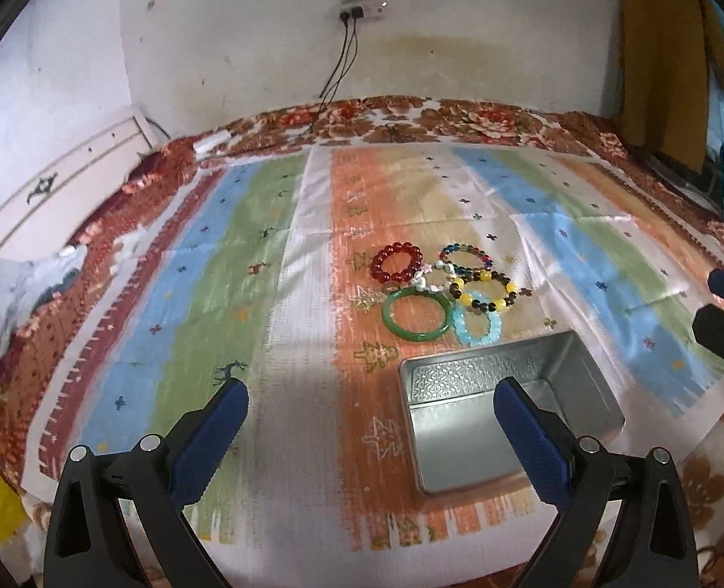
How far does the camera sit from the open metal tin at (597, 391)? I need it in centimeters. 15.5 centimeters
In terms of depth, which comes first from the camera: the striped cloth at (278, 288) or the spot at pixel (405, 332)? the spot at pixel (405, 332)
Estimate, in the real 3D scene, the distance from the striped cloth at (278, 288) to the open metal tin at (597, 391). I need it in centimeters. 33.9 centimeters
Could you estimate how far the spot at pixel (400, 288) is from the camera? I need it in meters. 0.348 meters
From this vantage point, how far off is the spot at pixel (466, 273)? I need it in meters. 0.359 meters
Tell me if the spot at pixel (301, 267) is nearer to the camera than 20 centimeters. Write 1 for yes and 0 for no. 0
